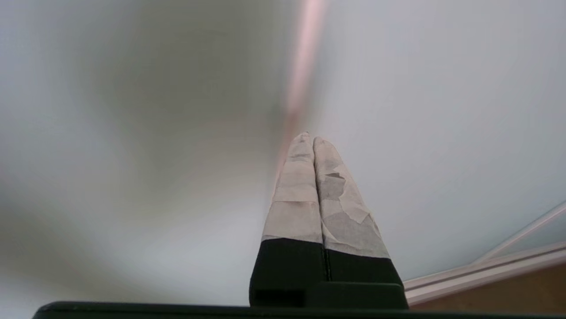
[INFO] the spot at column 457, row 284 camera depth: 94.2 cm
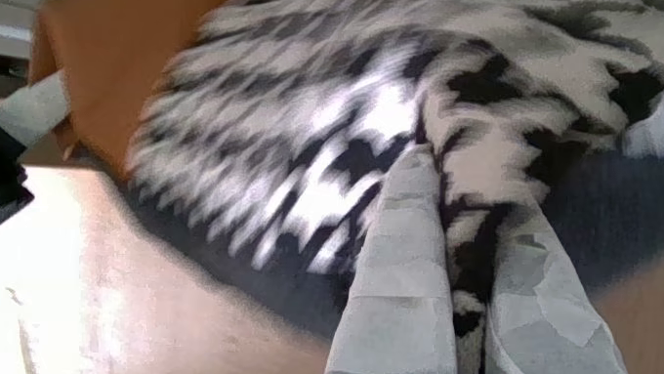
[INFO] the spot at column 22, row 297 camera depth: 142.7 cm
